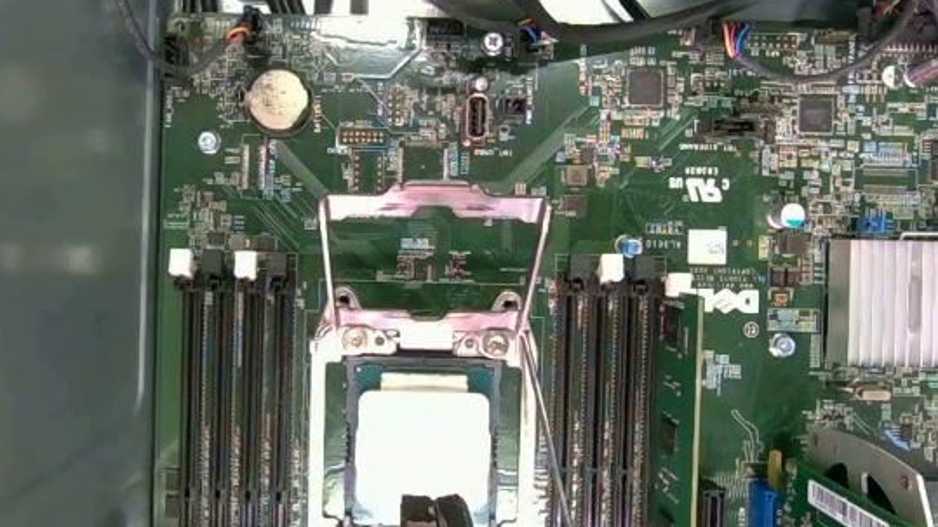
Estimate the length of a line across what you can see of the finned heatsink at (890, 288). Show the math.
Real size ≈ 4.1 cm
Edges: (889, 366), (892, 240)
Size in the image = √((892 - 889)² + (366 - 240)²) = 126 px
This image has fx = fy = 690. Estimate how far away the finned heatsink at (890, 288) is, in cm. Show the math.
Distance = focal length · real size / size in the image = 690 · 4.1 / 126 = 22.5 cm
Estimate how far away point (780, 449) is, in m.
0.231
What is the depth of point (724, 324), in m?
0.231
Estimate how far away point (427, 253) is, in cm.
23.2
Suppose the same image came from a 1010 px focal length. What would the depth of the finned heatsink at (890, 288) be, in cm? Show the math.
Distance = focal length · real size / size in the image = 1010 · 4.1 / 126 = 32.9 cm
